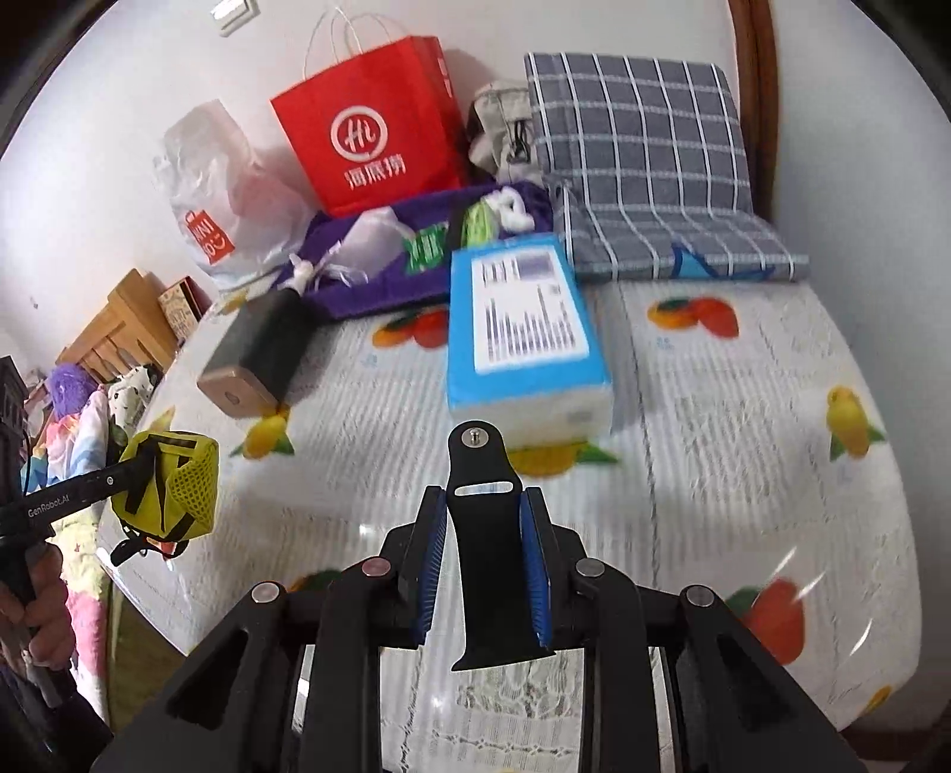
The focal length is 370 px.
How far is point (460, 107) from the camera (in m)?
0.430
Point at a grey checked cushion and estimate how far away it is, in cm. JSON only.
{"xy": [642, 157], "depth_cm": 31.9}
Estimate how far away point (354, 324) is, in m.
0.352
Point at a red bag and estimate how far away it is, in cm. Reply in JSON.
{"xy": [371, 127], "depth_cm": 36.9}
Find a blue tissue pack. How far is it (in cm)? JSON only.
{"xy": [526, 363], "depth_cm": 19.5}
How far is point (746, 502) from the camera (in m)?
0.172
